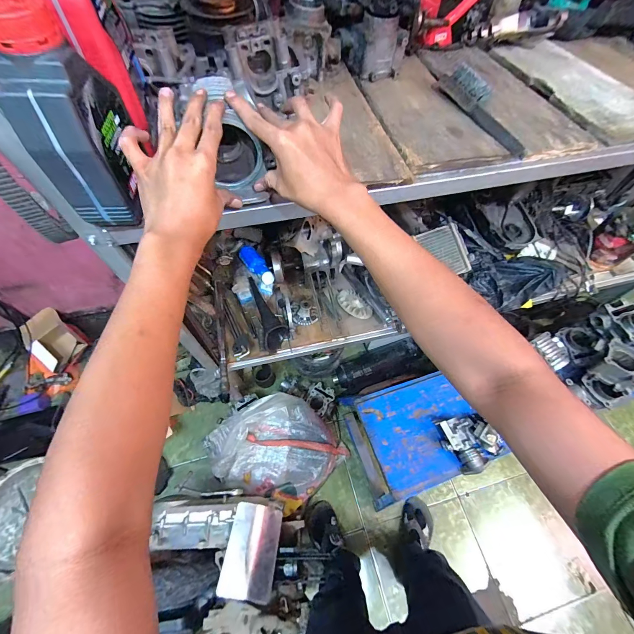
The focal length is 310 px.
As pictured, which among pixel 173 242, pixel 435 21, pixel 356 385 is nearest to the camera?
pixel 173 242

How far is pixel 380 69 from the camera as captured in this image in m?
0.600

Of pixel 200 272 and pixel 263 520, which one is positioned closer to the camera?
pixel 263 520

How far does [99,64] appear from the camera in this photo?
32.8 cm

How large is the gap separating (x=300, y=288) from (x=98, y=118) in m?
0.757

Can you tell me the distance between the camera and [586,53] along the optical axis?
70.5 centimetres

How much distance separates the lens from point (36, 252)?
3.669 feet

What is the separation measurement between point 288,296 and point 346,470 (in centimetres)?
74.7

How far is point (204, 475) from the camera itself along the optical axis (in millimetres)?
1215

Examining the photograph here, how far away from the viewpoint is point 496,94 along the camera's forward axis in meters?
0.585

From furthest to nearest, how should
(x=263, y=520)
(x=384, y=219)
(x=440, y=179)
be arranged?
(x=263, y=520) → (x=440, y=179) → (x=384, y=219)

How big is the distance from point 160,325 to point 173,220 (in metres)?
0.105

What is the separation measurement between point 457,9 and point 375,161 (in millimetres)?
518

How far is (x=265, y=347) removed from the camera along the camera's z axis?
905 millimetres

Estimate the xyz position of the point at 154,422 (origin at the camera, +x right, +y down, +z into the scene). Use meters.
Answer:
(-0.137, 0.089, 0.258)

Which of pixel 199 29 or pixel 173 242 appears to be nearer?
pixel 173 242

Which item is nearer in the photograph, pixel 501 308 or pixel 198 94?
pixel 198 94

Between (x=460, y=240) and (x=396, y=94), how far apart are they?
1.306 ft

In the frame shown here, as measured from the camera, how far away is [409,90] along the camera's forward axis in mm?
599

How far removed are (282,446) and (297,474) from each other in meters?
0.108

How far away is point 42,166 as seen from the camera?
0.305 meters

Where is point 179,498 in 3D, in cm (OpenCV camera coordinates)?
(-41.8, 55.2, 93.0)

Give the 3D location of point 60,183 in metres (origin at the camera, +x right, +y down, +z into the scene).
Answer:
(-0.271, -0.141, 0.323)
